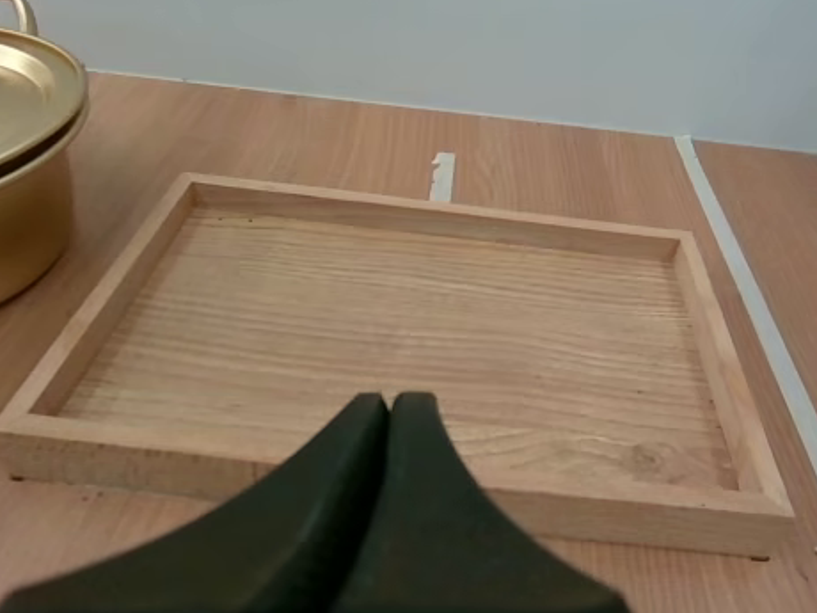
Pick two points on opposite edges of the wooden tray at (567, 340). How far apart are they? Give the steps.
Physical size ≈ 26.1 cm
Opposite edges: (71, 321), (751, 397)
Apparent size = √((751 − 71)² + (397 − 321)²) = 684 px
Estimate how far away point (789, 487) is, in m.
0.258
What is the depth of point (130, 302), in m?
0.287
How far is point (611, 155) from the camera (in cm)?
45.8
